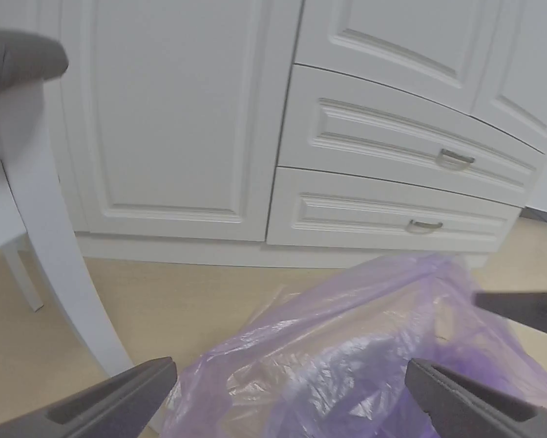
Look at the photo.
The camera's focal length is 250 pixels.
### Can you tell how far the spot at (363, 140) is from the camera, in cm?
I'd estimate 45.8 cm.

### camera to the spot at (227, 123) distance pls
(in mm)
It's 423 mm away.

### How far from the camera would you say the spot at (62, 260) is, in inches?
Approximately 4.8 in.

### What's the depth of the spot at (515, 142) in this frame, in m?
0.470 m.

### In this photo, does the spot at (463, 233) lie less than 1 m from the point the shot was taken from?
yes

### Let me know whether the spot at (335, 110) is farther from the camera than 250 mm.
yes

